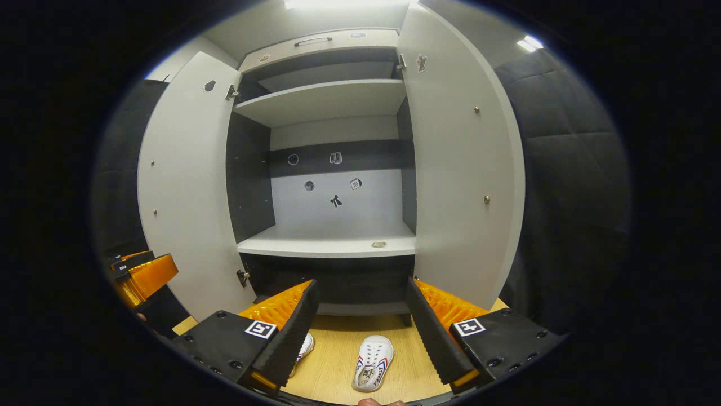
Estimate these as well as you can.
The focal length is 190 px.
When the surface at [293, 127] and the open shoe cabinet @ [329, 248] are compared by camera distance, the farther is the surface at [293, 127].
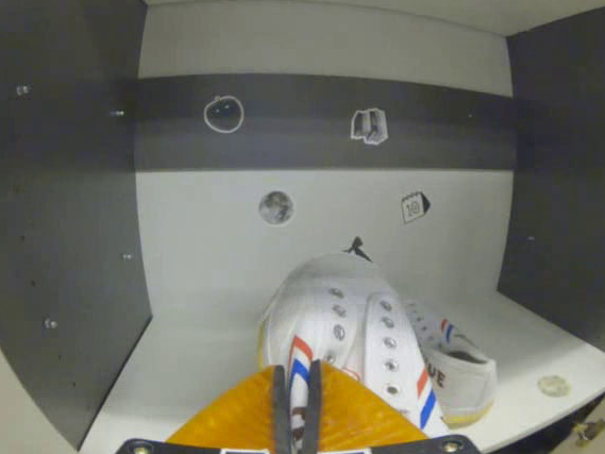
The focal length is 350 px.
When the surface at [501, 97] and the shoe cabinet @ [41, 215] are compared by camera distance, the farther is the surface at [501, 97].
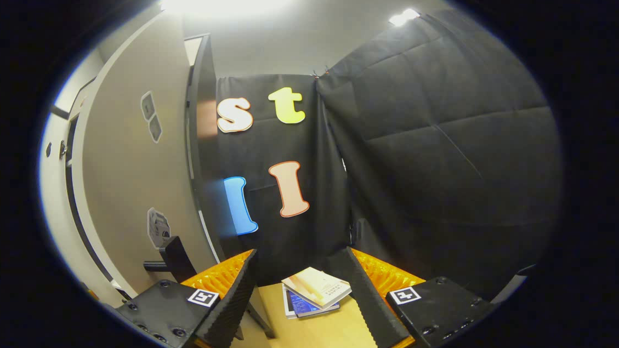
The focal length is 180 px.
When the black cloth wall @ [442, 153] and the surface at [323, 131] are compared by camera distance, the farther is the surface at [323, 131].
